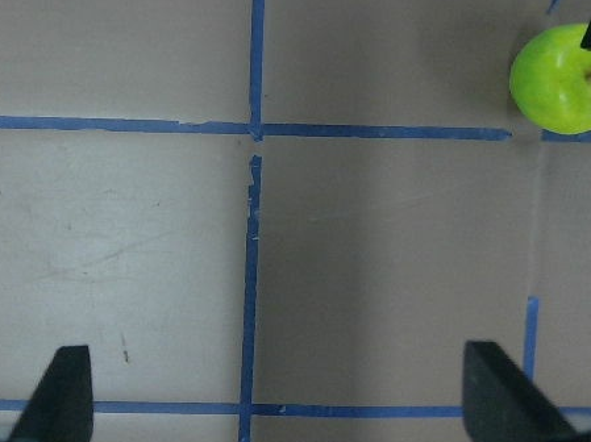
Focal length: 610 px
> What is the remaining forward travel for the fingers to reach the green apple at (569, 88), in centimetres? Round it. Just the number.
29
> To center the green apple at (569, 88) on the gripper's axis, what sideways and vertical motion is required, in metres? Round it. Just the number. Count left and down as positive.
[-0.23, -0.06]
